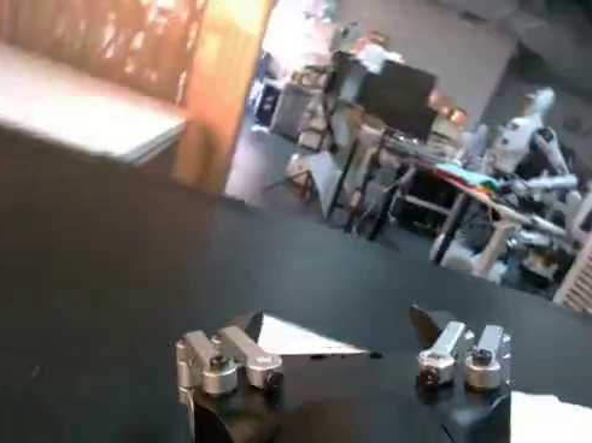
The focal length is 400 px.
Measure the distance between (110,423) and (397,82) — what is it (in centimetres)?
229.7

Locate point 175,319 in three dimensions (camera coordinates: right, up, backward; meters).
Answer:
(-0.090, -0.074, -0.303)

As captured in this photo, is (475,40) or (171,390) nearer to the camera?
(171,390)

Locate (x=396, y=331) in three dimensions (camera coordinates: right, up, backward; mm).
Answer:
(100, -110, -391)

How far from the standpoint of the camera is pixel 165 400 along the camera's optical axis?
0.236 metres

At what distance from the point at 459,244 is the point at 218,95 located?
244.5 centimetres

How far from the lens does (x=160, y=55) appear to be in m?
1.227

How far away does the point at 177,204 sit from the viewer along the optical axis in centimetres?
49.2

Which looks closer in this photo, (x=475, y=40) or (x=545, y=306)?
(x=545, y=306)

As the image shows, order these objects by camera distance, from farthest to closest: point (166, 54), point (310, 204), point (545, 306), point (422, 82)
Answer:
1. point (310, 204)
2. point (422, 82)
3. point (166, 54)
4. point (545, 306)

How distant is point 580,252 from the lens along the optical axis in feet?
5.045

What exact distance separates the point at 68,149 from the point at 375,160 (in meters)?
2.061

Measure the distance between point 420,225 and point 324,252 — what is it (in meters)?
3.882

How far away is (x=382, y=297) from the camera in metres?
0.450

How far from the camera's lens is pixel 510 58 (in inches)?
251.76

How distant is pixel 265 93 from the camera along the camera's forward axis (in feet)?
22.203

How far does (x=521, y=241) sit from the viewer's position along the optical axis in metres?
2.066

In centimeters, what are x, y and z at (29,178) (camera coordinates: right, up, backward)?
(-27.5, 4.4, -42.7)

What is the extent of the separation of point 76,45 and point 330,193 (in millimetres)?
2471

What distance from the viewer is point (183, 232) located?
43.0cm

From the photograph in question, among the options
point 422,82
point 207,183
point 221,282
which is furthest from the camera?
point 422,82

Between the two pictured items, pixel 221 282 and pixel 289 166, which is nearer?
pixel 221 282

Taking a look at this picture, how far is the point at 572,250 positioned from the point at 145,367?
6.081 feet
